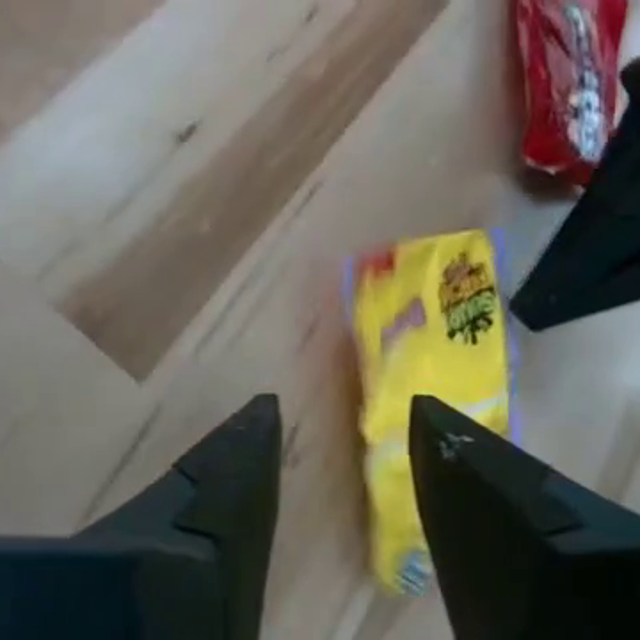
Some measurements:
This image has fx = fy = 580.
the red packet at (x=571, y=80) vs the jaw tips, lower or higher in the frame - higher
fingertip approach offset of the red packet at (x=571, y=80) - 4 in
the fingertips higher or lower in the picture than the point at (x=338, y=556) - higher
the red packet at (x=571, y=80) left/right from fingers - right: 3 in
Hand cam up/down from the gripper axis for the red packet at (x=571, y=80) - up
